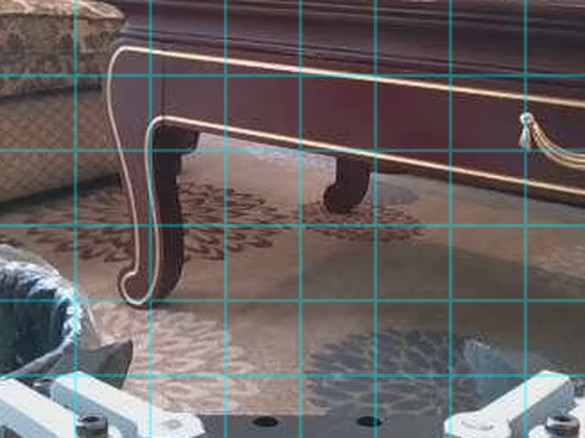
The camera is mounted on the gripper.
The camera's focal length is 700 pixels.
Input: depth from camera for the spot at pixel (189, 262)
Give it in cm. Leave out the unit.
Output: 133.0
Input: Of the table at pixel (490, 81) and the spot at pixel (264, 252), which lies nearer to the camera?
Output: table at pixel (490, 81)
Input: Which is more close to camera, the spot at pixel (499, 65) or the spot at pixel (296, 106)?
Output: spot at pixel (499, 65)
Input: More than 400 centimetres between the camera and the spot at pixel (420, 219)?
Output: No
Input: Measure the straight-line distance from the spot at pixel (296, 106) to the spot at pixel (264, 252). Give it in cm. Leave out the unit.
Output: 56.1
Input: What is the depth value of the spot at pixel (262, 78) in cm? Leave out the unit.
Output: 91.4
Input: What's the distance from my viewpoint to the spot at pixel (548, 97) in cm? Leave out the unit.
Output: 74.6
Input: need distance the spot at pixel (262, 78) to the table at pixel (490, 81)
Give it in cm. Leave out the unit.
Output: 29.4
